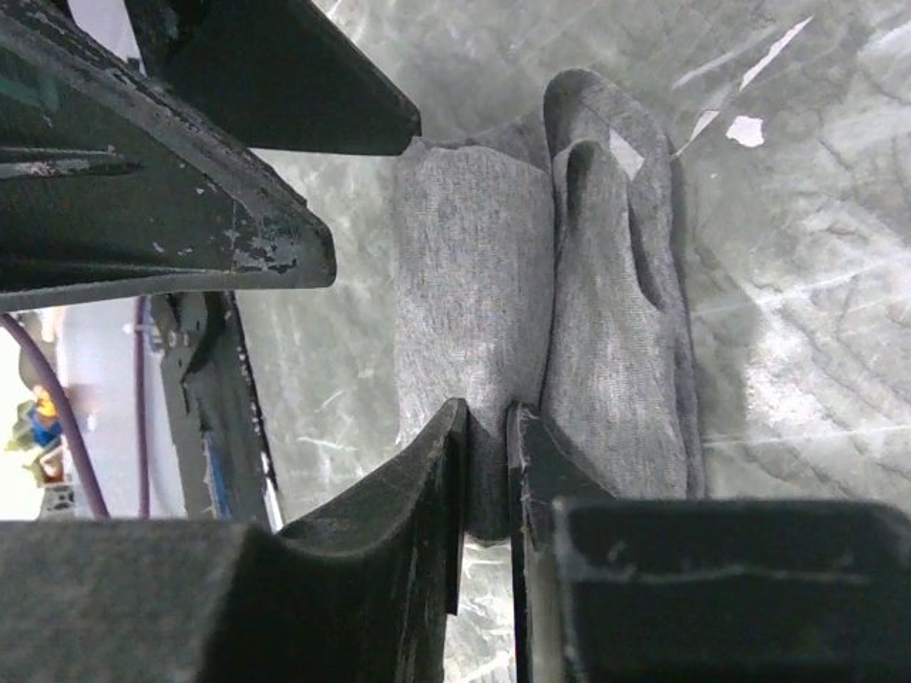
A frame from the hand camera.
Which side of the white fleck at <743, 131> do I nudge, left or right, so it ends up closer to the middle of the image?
right
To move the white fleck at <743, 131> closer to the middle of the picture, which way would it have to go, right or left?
left
